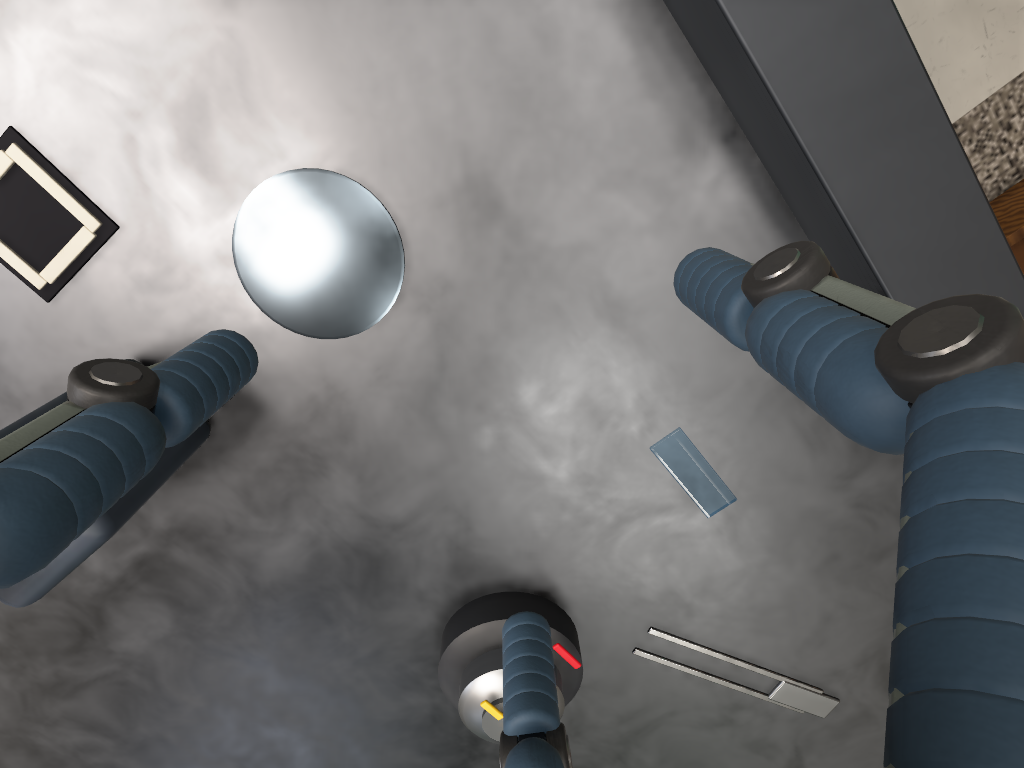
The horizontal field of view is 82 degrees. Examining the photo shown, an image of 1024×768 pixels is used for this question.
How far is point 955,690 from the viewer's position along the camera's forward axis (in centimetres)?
4.4

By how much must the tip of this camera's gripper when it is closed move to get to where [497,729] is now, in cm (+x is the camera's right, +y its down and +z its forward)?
(-0.3, 22.6, 24.2)

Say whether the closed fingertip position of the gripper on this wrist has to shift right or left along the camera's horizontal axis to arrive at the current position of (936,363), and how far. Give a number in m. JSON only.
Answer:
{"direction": "right", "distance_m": 0.055}

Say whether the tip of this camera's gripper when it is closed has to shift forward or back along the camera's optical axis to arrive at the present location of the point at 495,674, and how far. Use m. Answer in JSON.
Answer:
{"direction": "forward", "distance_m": 0.236}

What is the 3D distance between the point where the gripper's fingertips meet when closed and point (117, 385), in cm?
8.9

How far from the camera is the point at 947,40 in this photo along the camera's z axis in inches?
31.67

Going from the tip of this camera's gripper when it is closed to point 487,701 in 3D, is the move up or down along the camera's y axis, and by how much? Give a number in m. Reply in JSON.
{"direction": "down", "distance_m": 0.199}

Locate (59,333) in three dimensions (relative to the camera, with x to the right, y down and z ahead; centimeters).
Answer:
(-28.0, -3.1, 36.1)

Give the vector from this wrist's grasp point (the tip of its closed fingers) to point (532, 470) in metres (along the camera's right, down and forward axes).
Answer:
(0.021, 0.045, 0.240)

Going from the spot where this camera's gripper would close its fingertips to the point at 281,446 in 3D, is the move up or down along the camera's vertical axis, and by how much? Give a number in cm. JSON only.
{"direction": "down", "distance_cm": 2.7}

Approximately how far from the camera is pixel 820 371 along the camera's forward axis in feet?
0.270

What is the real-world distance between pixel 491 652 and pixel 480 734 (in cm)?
6.0

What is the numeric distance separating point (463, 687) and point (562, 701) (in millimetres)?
71

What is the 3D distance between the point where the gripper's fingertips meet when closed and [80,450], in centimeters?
9.5

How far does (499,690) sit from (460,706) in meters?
0.035

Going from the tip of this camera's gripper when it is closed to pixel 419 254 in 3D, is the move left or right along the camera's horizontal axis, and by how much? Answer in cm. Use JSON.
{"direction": "left", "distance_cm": 4.8}

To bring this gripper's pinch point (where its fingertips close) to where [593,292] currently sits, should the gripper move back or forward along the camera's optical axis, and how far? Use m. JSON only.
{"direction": "forward", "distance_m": 0.192}

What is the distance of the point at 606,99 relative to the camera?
12.49 inches

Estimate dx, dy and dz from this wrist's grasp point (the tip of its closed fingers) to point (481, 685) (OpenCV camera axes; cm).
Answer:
(-1.4, 19.3, 23.7)

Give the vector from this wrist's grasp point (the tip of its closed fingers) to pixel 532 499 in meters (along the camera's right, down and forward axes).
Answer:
(0.022, 0.067, 0.249)
